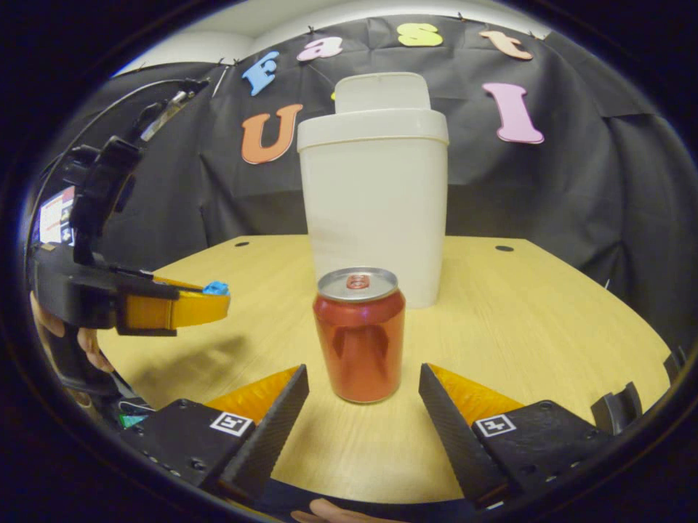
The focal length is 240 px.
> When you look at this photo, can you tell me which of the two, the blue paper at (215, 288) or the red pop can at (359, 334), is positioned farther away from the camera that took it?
blue paper
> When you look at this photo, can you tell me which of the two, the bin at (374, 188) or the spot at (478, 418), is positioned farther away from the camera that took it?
bin at (374, 188)
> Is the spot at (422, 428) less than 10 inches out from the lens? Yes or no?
Yes
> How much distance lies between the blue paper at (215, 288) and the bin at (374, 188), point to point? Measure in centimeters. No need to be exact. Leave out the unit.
22
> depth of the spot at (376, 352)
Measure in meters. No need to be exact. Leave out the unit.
0.14
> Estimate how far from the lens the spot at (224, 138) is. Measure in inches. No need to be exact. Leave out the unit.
33
